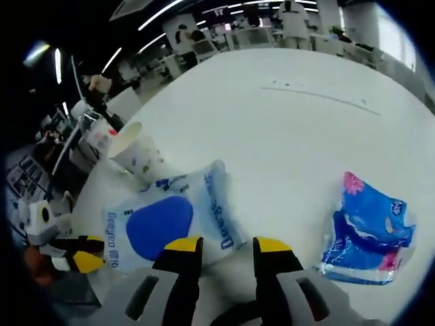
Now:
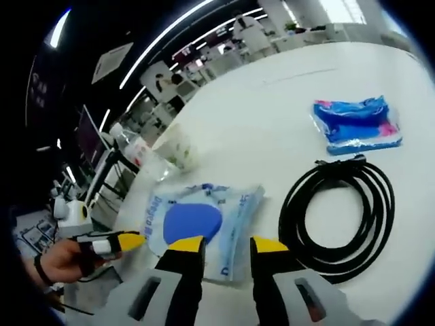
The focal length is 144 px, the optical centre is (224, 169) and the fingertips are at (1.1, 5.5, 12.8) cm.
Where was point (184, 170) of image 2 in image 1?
[144, 181]
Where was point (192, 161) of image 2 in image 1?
[153, 176]
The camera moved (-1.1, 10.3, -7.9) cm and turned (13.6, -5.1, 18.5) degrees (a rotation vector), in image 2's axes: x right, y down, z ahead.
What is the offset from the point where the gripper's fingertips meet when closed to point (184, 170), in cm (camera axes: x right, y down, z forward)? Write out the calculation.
Same point in image 1: (144, 181)
Lens distortion: significant, but it mostly cancels in the depth
Without the rotation = (144, 181) rotated by (-13.6, 5.1, -18.5) degrees = (169, 239)
Shift in y = 239 - 170 = 69 px
Pixels from centre = 239 - 169 = 70 px
Depth = (focal length * move down - pixels from centre * move ahead) / shift = (144 * 10.3 - 70 * (-7.9)) / 69 = (1483.2 - (-553)) / 69 = 2036.2 / 69 = 29.5 cm
Right of the camera ≈ -8.3 cm
Down from the camera ≈ 0.3 cm
Offset = (right, down, depth) - fingertips = (-8.3, 0.3, 29.5) - (1.1, 5.5, 12.8) = (-9.4, -5.2, 16.7) cm
Between the fingers? no
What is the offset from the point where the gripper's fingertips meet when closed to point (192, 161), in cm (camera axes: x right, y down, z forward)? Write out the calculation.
Same point in image 1: (153, 176)
Lens distortion: small
Without the rotation = (153, 176) rotated by (-13.6, 5.1, -18.5) degrees = (176, 231)
Shift in y = 231 - 161 = 70 px
Pixels from centre = 231 - 169 = 62 px
Depth = (focal length * move down - pixels from centre * move ahead) / shift = (144 * 10.3 - 62 * (-7.9)) / 70 = (1483.2 - (-489.8)) / 70 = 1973 / 70 = 28.2 cm
Right of the camera = (x - centre x) * depth / focal length = (192 - 224) * 28.2 / 144 = -6.3 cm
Down from the camera = (y - centre y) * depth / focal length = (161 - 169) * 28.2 / 144 = -1.6 cm
Offset = (right, down, depth) - fingertips = (-6.3, -1.6, 28.2) - (1.1, 5.5, 12.8) = (-7.4, -7.1, 15.4) cm
Between the fingers? no
